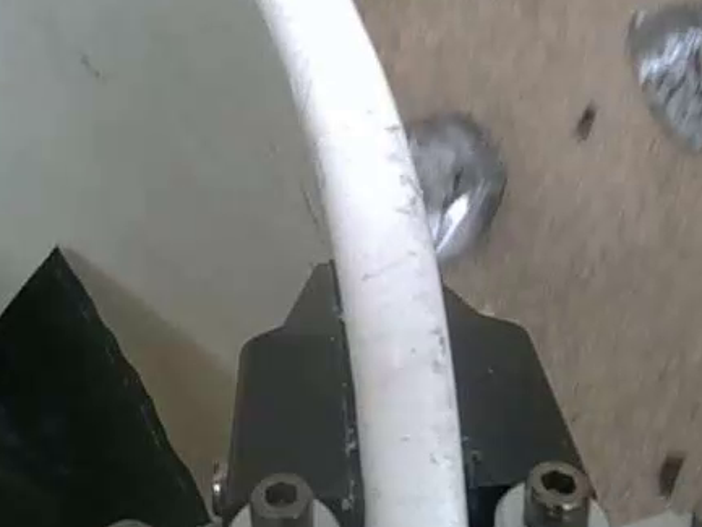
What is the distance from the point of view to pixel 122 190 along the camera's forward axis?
0.215 meters

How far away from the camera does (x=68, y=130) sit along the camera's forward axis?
20.9 cm

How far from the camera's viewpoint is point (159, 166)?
204 mm

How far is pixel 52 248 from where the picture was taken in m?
0.235

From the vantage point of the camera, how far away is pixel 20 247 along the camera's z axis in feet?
0.771

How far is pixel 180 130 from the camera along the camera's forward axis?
192 mm

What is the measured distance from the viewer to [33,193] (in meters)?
0.224

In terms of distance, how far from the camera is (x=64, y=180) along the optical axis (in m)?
0.219

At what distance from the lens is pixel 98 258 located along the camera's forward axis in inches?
9.21
